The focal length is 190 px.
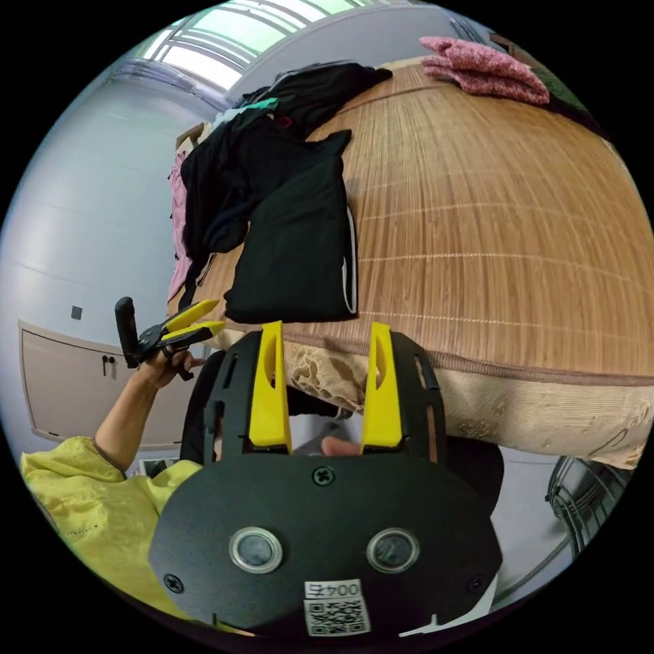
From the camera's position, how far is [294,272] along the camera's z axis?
0.21 metres

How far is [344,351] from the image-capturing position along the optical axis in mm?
181

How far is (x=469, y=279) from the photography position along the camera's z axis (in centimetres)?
12.5

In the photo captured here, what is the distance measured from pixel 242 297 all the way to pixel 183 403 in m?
1.60

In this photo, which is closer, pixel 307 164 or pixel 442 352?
pixel 442 352

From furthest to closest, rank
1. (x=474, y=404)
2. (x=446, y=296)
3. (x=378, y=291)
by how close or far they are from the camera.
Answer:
(x=378, y=291), (x=446, y=296), (x=474, y=404)

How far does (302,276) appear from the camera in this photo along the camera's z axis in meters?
0.20

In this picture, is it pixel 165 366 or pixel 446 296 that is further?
pixel 165 366

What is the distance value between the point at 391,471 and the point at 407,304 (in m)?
0.14

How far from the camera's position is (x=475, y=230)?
0.12m

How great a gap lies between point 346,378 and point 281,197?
27.1 cm

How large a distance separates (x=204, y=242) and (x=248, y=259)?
327 millimetres

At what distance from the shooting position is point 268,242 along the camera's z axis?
0.817ft

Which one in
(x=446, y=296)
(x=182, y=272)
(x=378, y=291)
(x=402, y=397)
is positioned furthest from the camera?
(x=182, y=272)

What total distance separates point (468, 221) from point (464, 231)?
12mm

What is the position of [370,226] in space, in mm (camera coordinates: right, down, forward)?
(51, -117, 193)

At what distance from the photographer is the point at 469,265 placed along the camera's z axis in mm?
125

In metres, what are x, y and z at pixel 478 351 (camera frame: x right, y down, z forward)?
(0.111, 0.015, 0.112)

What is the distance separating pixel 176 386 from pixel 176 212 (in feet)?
4.41

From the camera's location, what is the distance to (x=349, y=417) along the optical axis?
65.1 cm

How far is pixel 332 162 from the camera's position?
0.608 feet

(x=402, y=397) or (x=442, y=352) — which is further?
(x=442, y=352)
